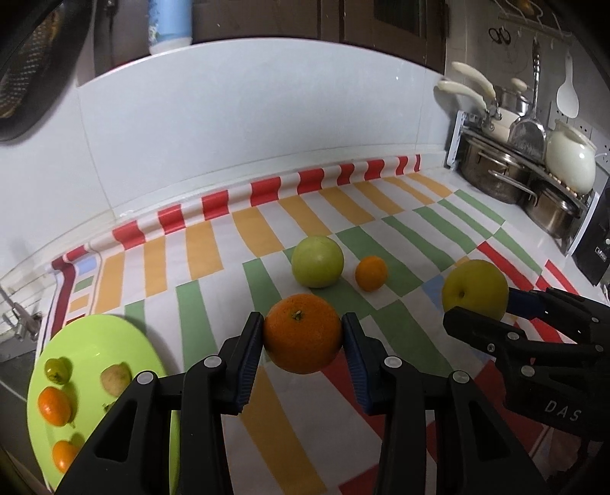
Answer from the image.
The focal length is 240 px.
Work out whether the spot at (432, 294) or the spot at (264, 399) is the more distant one. Reply in plain English.
The spot at (432, 294) is the farther one.
How far does the camera sit from the spot at (409, 267)? A rough figure will do. Reply in plain English.
245 millimetres from the camera.
Please estimate how far the spot at (361, 454) lies from the spot at (264, 399). A rough figure will do. Reply in plain English.
My estimate is 81 millimetres.
What distance separates the spot at (361, 256) from the camera? A rough figure will do. Reply in plain English.
Somewhere near 258 millimetres.
Which is closer to where the photo was taken from, the spot at (361, 454) or the spot at (318, 106)? Reply in plain English.
Should be the spot at (361, 454).
